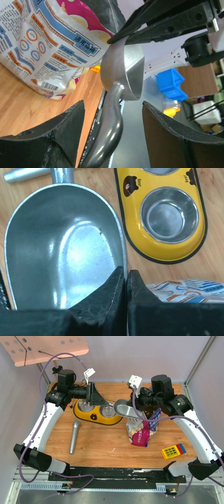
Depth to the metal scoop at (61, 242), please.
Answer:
160 millimetres.
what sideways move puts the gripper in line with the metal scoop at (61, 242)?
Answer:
Left 50 millimetres.
